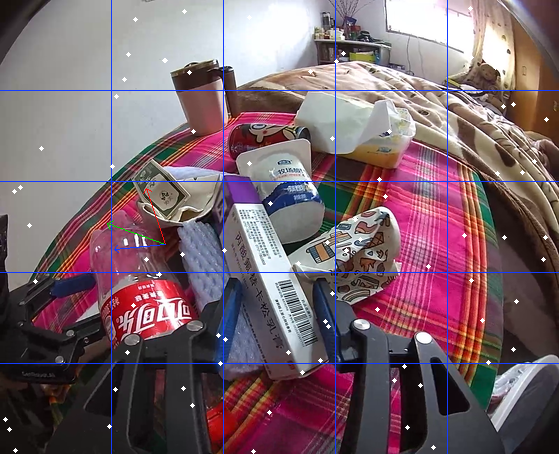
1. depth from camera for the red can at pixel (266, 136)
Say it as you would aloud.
twenty-one centimetres
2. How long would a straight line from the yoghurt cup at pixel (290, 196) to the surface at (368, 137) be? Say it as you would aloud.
eleven centimetres
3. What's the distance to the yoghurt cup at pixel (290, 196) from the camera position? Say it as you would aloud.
fourteen centimetres
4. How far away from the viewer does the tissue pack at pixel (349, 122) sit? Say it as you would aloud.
twenty-one centimetres
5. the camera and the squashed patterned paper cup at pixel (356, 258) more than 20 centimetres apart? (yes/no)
no
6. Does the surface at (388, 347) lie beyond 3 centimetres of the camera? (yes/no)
yes
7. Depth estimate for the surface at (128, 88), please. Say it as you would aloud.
seventy-three centimetres
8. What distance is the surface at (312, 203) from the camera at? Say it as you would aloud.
fourteen centimetres
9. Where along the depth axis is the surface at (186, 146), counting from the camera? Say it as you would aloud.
thirty-two centimetres
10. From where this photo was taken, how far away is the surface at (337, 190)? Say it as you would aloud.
twenty centimetres
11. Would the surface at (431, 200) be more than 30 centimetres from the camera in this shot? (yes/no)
no
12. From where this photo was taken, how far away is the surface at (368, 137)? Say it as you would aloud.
seventeen centimetres
